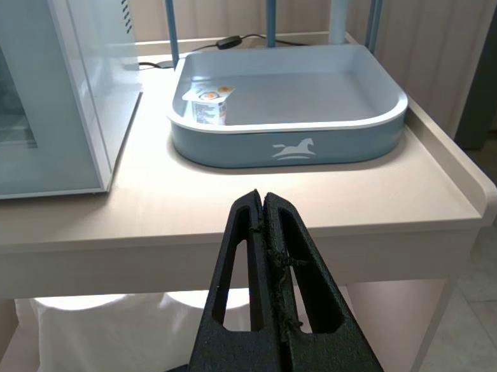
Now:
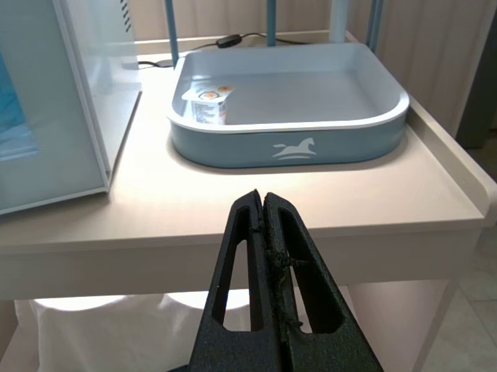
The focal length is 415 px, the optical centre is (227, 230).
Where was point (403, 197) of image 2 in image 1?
[402, 197]
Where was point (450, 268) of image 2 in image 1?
[448, 268]
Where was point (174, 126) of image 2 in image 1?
[175, 126]
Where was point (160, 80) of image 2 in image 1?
[160, 81]
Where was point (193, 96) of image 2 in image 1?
[194, 96]
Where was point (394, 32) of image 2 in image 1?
[394, 33]
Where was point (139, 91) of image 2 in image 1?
[139, 92]
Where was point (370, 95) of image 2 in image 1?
[369, 95]
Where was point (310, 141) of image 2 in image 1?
[310, 141]
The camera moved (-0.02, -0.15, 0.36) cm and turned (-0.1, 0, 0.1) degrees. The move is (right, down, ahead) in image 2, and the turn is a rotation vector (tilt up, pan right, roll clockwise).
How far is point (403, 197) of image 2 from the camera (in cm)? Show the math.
Same point in image 1: (402, 197)
Lens distortion: small
Without the rotation = (402, 197) rotated by (0.1, 0, -0.1) degrees = (402, 196)
Parallax in x = 402 − 403 = -1 px, too small to triangulate
Depth ≈ 48.7 cm
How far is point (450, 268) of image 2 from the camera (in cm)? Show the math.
Same point in image 1: (448, 268)
Lens distortion: small
Without the rotation = (448, 268) rotated by (0.1, 0, -0.1) degrees = (448, 267)
Parallax in x = 448 − 450 = -2 px, too small to triangulate
Depth ≈ 50.9 cm
